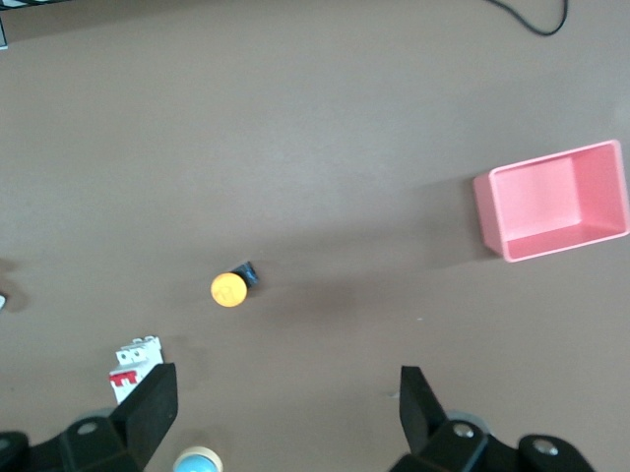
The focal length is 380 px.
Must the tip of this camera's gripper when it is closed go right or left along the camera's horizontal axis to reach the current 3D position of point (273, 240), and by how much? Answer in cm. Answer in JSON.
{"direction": "left", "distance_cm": 4.7}

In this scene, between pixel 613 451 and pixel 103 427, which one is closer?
pixel 103 427

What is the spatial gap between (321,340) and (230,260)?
0.530 feet

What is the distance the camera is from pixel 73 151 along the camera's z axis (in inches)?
19.19

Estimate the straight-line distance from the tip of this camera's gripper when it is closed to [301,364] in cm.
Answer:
36.8

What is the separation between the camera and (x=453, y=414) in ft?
1.705

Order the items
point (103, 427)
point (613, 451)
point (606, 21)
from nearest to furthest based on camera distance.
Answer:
point (103, 427), point (606, 21), point (613, 451)

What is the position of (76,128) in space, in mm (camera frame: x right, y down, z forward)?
(-310, -140, 484)

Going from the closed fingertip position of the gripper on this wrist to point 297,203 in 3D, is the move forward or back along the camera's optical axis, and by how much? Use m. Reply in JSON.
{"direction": "forward", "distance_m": 0.329}

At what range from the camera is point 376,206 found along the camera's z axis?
1.617ft

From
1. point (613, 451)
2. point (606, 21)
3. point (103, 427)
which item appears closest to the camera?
point (103, 427)

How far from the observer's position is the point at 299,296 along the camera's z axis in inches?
19.88

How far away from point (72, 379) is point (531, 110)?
2.314ft

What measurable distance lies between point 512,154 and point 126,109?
49.7 centimetres

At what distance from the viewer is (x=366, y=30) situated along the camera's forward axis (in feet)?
1.544

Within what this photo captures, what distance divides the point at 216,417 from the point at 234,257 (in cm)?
22.6

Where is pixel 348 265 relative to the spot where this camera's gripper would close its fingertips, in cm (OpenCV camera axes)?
(5.2, -2.4, 33.7)

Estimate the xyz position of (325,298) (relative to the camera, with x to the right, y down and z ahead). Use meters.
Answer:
(0.010, 0.081, 0.505)

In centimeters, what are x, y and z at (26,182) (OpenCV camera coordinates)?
(-38.0, -7.2, 49.1)

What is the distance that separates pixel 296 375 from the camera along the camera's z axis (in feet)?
1.692

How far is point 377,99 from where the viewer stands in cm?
47.9

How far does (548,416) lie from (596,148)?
0.360m

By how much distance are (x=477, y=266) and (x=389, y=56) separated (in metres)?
0.293

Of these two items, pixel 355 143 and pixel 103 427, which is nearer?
pixel 103 427

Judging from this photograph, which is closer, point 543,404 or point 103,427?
point 103,427

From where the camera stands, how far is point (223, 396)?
0.520m

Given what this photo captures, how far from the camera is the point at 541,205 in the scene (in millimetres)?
491
